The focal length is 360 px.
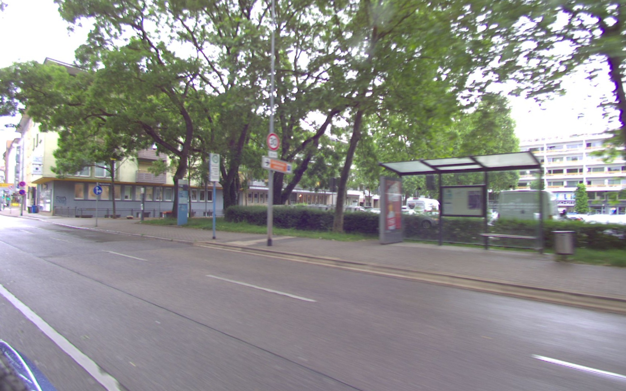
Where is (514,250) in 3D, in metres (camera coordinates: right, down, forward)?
(6.30, 1.68, 11.16)

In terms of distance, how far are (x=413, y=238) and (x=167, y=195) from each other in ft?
131

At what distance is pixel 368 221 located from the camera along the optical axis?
16594 mm

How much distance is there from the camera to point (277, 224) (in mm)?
19806

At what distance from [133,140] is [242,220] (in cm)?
1424

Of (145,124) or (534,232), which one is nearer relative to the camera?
(534,232)

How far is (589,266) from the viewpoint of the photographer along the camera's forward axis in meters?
8.21

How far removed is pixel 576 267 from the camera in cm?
814

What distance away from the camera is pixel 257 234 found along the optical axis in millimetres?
16431

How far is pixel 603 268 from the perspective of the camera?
8.00 metres

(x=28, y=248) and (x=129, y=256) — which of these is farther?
(x=28, y=248)

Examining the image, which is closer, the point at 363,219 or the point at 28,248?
the point at 28,248

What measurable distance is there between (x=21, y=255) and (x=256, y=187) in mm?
46477

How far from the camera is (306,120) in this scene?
50.7 ft

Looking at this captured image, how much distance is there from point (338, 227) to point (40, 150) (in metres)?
37.5

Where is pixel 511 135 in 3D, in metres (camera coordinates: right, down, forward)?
(29.38, -8.61, 53.03)

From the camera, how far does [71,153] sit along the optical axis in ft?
92.4

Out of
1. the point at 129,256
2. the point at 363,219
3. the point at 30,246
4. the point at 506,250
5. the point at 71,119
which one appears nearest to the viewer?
the point at 129,256

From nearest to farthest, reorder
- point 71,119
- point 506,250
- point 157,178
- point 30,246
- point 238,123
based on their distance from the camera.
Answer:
point 506,250 < point 30,246 < point 238,123 < point 71,119 < point 157,178

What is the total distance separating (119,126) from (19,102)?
17.7ft

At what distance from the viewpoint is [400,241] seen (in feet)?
43.1

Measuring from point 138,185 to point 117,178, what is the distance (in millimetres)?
2728

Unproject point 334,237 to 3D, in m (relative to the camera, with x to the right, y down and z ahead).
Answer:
(0.86, 1.66, 14.29)
